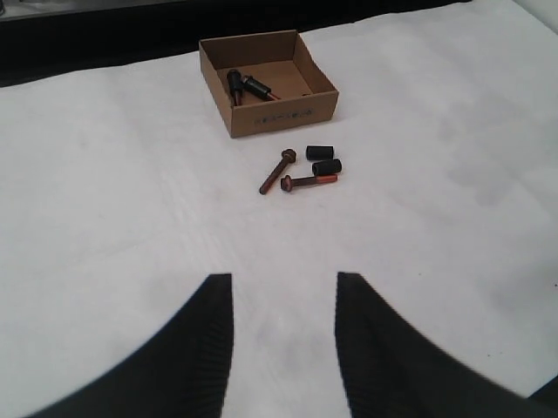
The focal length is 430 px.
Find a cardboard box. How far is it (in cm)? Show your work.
Pixel: (275, 58)
Edge pixels: (210, 89), (321, 71)
Apparent size = √((321 − 210)² + (89 − 71)²) = 112 px
True size ≈ 15.3 cm
Depth = focal length × true size ÷ apparent size = 430 × 15.3 ÷ 112 = 58.7 cm
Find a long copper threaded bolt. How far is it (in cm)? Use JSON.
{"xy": [289, 156], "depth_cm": 52.0}
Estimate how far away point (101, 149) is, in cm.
50.5
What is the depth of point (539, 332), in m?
0.435
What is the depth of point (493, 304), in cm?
44.8
